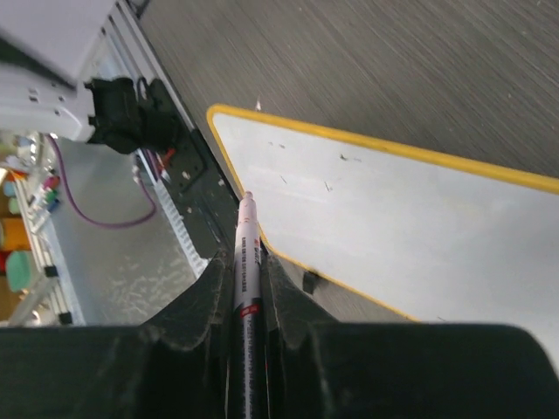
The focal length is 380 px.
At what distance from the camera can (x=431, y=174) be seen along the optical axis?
0.21 m

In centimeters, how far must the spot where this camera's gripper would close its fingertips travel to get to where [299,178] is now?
16.0

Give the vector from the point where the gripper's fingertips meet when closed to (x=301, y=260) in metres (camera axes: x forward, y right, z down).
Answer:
(0.275, 0.036, 0.037)

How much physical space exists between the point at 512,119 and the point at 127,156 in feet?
1.89

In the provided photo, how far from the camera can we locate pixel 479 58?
1.180 ft

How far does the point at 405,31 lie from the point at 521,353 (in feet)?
1.40

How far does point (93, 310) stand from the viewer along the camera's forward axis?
722 millimetres

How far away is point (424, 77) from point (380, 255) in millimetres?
194

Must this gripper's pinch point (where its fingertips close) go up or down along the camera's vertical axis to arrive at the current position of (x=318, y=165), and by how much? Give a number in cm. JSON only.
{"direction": "up", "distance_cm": 5.1}

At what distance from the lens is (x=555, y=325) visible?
0.25 metres

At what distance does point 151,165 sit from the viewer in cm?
62.6

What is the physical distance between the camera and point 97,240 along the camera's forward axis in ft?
2.36

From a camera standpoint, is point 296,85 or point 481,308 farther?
point 296,85

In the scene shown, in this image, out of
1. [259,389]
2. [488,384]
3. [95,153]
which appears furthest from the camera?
[95,153]

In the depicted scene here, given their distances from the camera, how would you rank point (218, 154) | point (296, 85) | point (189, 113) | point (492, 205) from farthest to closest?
point (189, 113), point (218, 154), point (296, 85), point (492, 205)

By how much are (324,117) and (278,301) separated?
382 millimetres

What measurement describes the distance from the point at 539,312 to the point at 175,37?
596mm

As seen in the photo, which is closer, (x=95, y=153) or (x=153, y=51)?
(x=153, y=51)

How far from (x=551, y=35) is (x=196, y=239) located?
0.46m

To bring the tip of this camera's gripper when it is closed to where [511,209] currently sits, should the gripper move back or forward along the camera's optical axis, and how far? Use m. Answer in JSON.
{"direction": "forward", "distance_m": 0.052}

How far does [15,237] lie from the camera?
240.8cm

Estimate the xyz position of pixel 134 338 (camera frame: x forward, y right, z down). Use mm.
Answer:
(36, -14, 13)

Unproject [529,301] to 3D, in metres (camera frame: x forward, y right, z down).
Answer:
(0.247, 0.158, 0.059)

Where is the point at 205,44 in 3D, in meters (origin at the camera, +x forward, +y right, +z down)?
(0.561, -0.111, -0.248)

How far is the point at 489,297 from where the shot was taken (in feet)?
0.88

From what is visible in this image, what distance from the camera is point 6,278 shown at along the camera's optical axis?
8.091 ft
